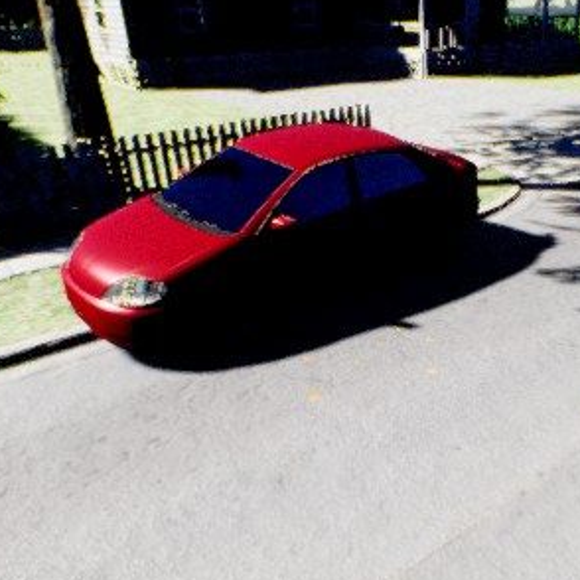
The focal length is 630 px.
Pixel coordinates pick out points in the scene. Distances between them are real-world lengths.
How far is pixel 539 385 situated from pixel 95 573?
11.9ft

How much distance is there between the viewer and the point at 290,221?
623cm

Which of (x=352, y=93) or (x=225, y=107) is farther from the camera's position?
(x=352, y=93)

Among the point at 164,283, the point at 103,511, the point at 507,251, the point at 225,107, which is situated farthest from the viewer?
the point at 225,107

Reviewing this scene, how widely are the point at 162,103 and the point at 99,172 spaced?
13.6 meters

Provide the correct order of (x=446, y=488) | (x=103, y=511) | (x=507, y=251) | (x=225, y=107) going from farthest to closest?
(x=225, y=107)
(x=507, y=251)
(x=103, y=511)
(x=446, y=488)

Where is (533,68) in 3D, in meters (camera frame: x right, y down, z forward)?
(10.83, -9.81, 26.89)

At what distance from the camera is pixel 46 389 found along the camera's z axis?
6.18 metres

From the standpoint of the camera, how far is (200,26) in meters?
36.5

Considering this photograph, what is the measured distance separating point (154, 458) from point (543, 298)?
437cm

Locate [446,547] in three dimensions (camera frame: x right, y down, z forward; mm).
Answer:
(982, 1612, 3748)

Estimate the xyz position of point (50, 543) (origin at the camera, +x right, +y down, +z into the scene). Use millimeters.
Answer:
(-1475, 1632, 4336)

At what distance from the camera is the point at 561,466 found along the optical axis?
4.23 m

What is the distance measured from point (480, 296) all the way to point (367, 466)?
3128 millimetres

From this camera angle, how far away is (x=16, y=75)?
33895mm

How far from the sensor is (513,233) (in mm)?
8734

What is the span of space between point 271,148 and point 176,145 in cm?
379

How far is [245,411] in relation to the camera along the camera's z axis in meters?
5.43

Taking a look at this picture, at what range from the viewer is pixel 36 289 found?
813cm

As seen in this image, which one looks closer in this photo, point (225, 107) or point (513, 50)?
point (225, 107)

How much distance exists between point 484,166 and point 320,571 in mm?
9820

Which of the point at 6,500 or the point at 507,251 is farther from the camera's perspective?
the point at 507,251

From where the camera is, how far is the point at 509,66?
89.0 feet
